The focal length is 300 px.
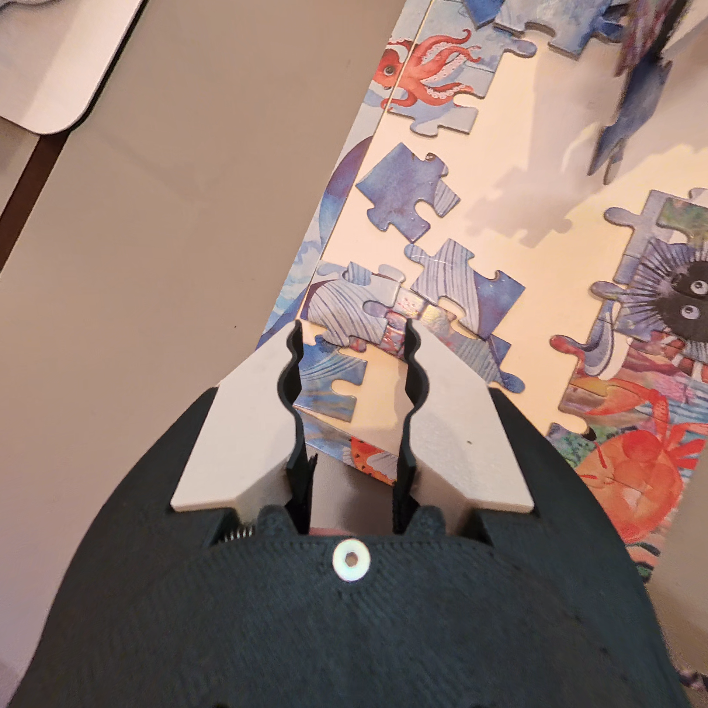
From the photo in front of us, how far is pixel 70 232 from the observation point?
186 millimetres

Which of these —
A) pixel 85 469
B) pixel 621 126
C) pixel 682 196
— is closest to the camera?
pixel 621 126

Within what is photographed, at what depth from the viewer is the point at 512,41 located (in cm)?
15.8

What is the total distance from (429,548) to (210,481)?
0.155 feet

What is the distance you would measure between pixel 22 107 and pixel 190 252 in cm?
15.6

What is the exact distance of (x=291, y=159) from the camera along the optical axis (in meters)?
0.171

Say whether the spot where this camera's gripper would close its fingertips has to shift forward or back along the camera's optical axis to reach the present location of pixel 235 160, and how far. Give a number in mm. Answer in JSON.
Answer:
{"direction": "forward", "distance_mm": 23}

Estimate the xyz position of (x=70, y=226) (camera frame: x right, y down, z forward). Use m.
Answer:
(-0.178, -0.080, 0.186)

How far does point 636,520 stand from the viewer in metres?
0.138

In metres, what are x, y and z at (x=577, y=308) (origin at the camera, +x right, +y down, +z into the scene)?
(0.110, -0.023, 0.147)

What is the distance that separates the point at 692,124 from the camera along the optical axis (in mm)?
145

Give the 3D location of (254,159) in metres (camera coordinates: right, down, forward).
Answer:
(-0.058, -0.114, 0.174)

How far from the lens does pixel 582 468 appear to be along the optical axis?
0.142 metres

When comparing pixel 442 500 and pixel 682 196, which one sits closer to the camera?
pixel 442 500

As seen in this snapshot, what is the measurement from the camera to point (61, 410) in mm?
179

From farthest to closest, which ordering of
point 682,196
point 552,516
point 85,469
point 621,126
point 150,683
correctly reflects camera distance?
1. point 85,469
2. point 682,196
3. point 621,126
4. point 552,516
5. point 150,683

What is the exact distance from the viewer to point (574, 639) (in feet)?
0.135

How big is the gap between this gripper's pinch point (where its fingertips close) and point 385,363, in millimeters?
27

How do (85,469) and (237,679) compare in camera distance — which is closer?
(237,679)

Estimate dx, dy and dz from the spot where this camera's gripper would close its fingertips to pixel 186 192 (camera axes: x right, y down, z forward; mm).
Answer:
(-100, -81, 26)

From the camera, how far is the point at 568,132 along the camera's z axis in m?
0.152

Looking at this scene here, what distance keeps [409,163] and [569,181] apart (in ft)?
0.267

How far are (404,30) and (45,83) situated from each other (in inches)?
9.00

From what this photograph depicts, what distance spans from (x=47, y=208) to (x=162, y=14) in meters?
0.142

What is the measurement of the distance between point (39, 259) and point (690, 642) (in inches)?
15.74

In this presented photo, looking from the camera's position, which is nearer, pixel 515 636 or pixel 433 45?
pixel 515 636

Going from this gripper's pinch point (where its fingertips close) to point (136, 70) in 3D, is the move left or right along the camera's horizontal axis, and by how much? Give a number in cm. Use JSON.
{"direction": "left", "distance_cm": 13.7}
